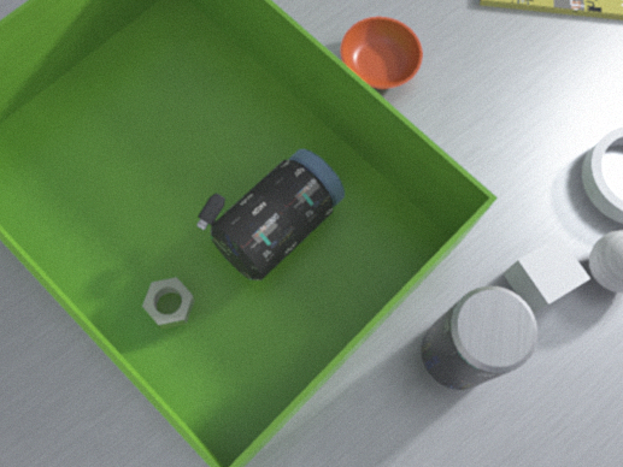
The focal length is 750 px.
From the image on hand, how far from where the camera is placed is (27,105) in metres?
0.725

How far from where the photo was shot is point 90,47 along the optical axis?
73.9cm

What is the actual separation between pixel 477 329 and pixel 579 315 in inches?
7.19

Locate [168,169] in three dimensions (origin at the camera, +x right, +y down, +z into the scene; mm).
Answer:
(-138, -62, 713)

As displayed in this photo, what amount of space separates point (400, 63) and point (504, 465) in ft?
1.305

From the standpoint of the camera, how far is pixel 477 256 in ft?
2.323

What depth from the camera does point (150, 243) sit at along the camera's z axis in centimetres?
68.9

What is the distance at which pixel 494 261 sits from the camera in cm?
70.7

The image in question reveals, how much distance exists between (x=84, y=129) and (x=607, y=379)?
1.776 ft

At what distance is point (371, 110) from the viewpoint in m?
0.641

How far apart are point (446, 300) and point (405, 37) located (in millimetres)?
272

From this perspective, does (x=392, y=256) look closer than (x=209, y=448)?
No

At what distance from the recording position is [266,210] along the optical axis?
63.7 centimetres

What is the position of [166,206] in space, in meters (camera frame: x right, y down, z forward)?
(-0.136, -0.026, 0.701)

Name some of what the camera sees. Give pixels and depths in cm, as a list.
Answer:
- bowl [382,52]: 76.6 cm
- plug [211,211]: 64.5 cm
- block [546,275]: 65.8 cm

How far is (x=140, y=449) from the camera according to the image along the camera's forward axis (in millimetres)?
637
